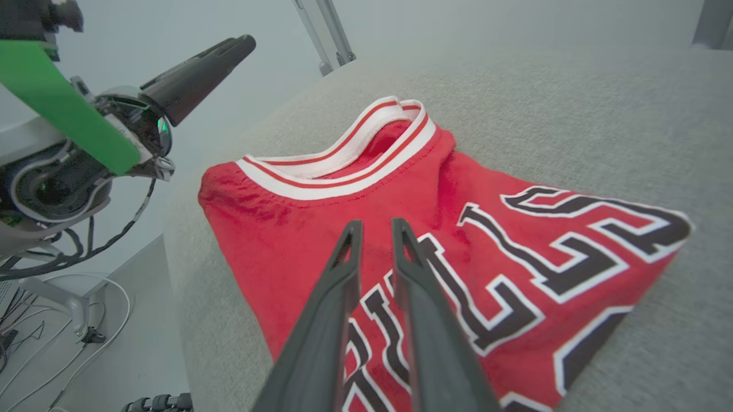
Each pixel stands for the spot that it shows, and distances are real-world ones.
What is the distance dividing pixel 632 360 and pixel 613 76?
0.770ft

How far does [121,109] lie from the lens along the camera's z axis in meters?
0.171

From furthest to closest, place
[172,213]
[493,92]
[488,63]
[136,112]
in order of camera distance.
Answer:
[172,213]
[488,63]
[493,92]
[136,112]

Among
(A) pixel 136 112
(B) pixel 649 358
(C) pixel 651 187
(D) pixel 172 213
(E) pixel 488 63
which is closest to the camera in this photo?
(B) pixel 649 358

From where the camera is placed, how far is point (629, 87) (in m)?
0.213

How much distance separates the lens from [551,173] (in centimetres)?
17.7

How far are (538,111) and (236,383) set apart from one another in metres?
0.293

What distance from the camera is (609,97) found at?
0.693ft

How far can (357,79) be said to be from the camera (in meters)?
0.435

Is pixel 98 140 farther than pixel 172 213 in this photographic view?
No

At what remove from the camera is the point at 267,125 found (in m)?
0.436

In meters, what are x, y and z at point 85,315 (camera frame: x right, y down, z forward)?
(-0.680, 0.268, 0.654)

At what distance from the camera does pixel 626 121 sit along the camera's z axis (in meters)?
0.188

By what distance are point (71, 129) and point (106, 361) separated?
0.708m

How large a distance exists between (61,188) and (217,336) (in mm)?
139

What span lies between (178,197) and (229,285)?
22.9 centimetres

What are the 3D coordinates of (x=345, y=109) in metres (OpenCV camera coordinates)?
(-0.025, -0.123, 0.363)

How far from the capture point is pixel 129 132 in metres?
0.170

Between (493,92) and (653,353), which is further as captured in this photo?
(493,92)

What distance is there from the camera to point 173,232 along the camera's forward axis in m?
0.329

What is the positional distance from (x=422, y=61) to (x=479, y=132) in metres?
0.215

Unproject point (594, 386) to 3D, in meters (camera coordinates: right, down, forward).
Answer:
(0.088, 0.070, 0.104)

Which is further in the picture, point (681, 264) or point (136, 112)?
point (136, 112)
